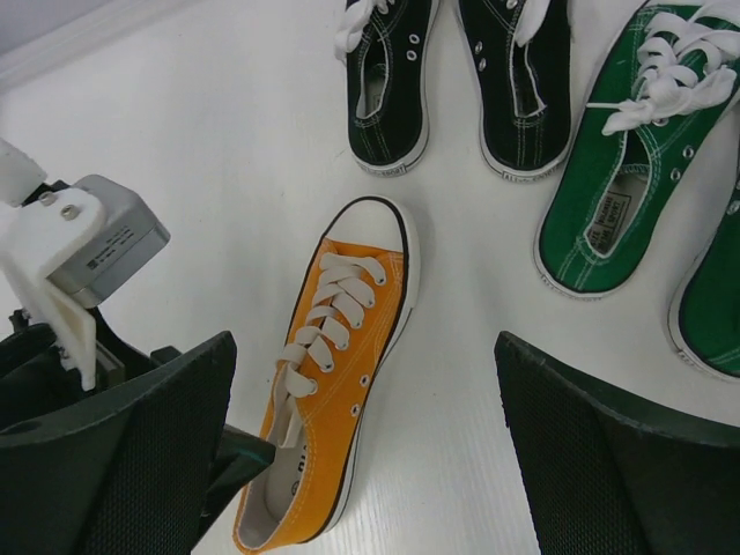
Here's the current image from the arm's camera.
- Gust hitting the black canvas sneaker near (517, 37) on its outward-facing side: would it move right or left in the photo?
- left
- Would moving the orange shoe near (355, 303) a bit to the right, as the camera sees it, bring it sideways closer to the green sneaker near (702, 315)?
- yes
- Viewed in portrait after a clockwise quarter-turn, does the black canvas sneaker near (517, 37) lie toward the top or bottom?
- bottom
- Suppose the orange shoe near (355, 303) is rotated so it points at the green sneaker near (702, 315). Does it then point right or left in the camera's view?
- right
